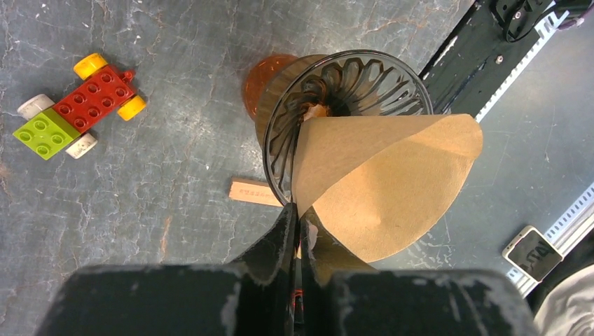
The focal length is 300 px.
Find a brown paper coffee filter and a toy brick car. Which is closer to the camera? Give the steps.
Brown paper coffee filter: pixel (382, 166), depth ≈ 18.1 cm
Toy brick car: pixel (60, 122), depth ≈ 26.9 cm
Compare the depths: 18.1 < 26.9
Answer: brown paper coffee filter
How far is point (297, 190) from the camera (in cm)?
14.4
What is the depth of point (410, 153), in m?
0.180
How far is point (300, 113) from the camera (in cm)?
18.7
